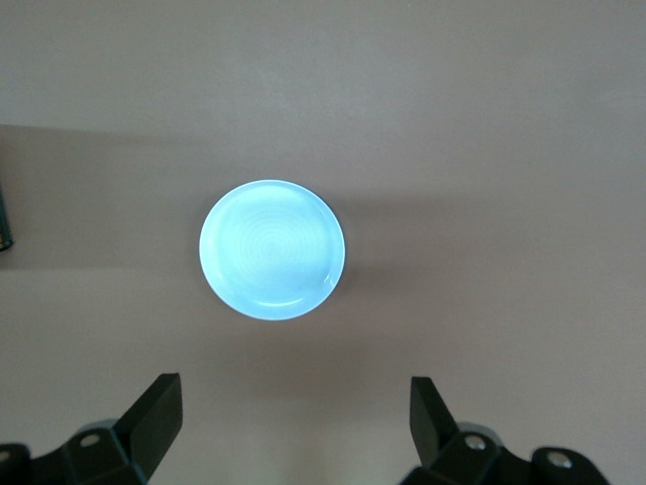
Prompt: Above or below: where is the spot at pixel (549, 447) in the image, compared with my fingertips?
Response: Below

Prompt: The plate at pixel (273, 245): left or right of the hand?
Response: left

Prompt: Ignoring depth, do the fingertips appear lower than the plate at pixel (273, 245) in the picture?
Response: Yes

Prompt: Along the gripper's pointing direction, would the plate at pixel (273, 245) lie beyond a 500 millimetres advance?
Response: No

